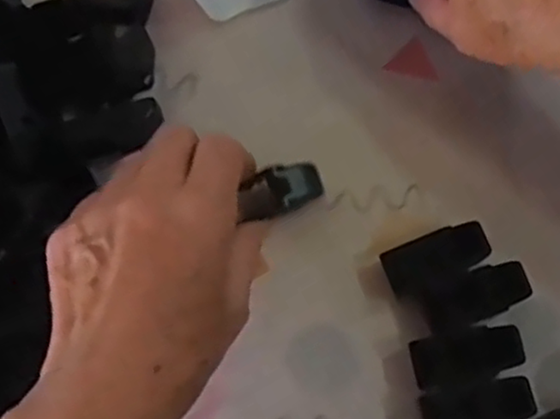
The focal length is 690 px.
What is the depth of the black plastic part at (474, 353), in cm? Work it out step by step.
Edge pixels: (413, 366), (522, 343)
Real size: about 5.2 cm
Size in pixels = sqrt((522 - 413)^2 + (366 - 343)^2) = 111 px
Distance from the camera = focal length * real size / size in pixels = 690 * 5.2 / 111 = 32.3 cm
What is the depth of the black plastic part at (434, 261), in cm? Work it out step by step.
Edge pixels: (387, 278), (486, 236)
Real size: about 5.2 cm
Size in pixels = sqrt((486 - 387)^2 + (278 - 236)^2) = 108 px
Distance from the camera = focal length * real size / size in pixels = 690 * 5.2 / 108 = 33.2 cm
